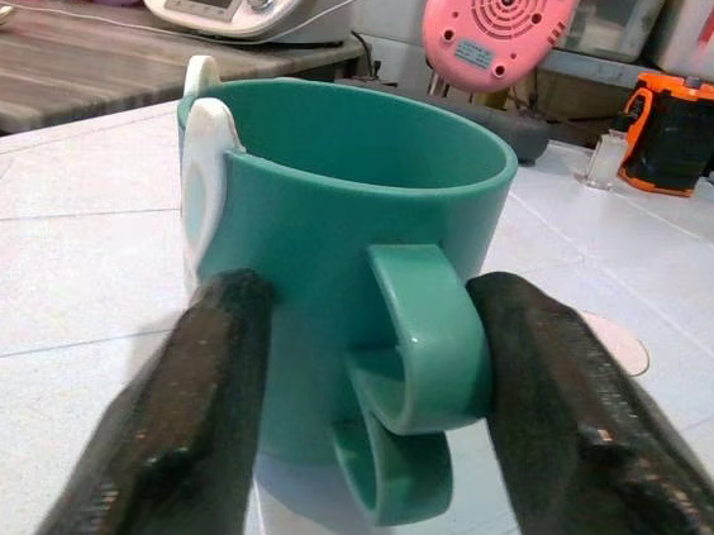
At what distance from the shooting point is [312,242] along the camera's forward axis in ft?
0.32

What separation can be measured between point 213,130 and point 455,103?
0.41 meters

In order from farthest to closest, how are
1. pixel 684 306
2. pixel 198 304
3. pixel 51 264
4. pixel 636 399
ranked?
pixel 684 306, pixel 51 264, pixel 198 304, pixel 636 399

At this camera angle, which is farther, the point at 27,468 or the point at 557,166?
the point at 557,166

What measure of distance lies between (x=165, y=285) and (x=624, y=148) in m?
0.38

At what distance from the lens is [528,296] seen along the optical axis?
81 millimetres

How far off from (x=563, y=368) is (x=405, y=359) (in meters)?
0.02

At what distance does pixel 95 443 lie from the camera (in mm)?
63

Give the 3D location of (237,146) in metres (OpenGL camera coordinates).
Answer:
(-0.023, 0.024, -0.099)

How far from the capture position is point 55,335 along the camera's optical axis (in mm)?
190

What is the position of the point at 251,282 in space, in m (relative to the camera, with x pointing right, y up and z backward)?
(-0.020, -0.003, -0.096)

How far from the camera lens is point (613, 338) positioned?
247 mm

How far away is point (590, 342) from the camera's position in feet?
0.23

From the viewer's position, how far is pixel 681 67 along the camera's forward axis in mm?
501

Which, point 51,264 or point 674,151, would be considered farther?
point 674,151

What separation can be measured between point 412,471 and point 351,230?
43 mm

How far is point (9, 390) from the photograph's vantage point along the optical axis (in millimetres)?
165

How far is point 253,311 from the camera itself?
8.8 centimetres

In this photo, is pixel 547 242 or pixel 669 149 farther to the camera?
pixel 669 149

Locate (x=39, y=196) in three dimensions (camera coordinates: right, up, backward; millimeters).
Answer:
(-177, 40, -281)

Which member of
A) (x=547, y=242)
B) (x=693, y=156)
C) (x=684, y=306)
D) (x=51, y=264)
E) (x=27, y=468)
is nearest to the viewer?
(x=27, y=468)

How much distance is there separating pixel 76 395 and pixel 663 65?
1.912 feet

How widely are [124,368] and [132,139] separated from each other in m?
0.25
